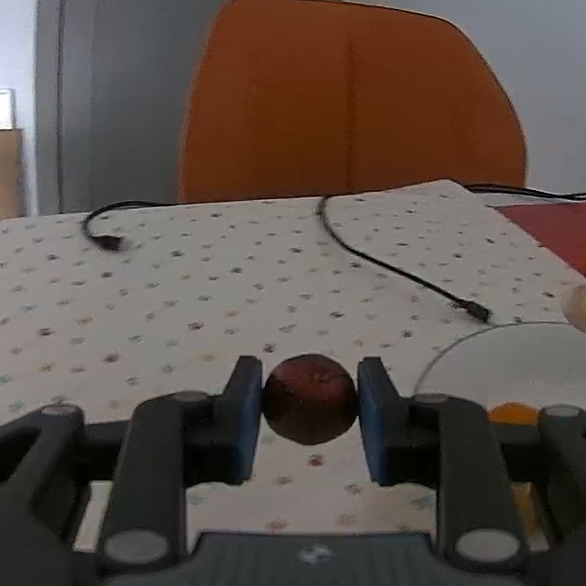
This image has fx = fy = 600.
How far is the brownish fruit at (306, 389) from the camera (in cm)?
13.5
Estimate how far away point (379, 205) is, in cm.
54.4
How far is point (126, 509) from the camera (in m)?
0.066
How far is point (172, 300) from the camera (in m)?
0.365
